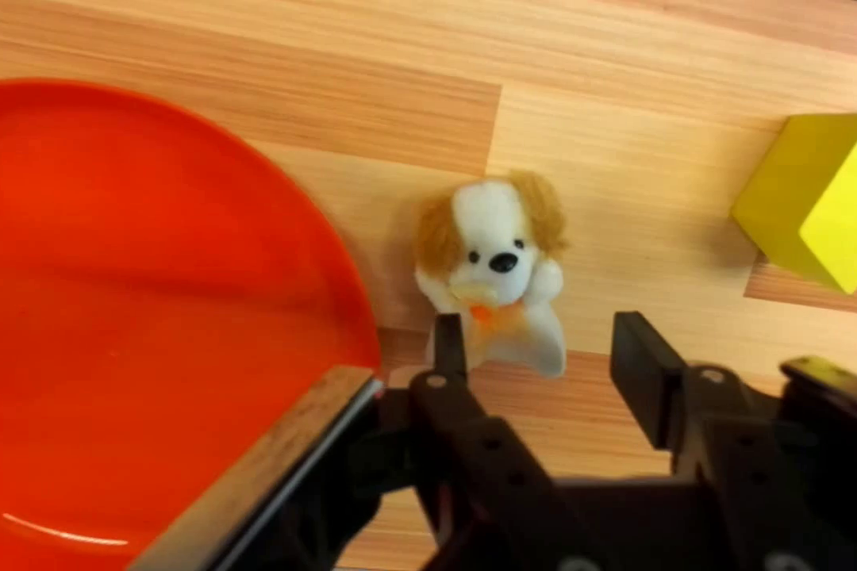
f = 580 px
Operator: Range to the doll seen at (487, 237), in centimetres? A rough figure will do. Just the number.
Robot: 19
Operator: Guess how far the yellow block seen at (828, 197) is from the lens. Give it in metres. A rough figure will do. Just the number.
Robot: 0.18
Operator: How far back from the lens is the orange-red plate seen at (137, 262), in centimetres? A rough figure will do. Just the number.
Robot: 20
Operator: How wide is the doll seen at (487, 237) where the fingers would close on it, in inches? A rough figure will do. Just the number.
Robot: 2
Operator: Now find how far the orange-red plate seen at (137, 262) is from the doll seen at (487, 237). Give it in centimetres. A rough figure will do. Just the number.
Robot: 12
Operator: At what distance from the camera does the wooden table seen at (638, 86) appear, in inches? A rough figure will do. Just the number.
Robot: 8
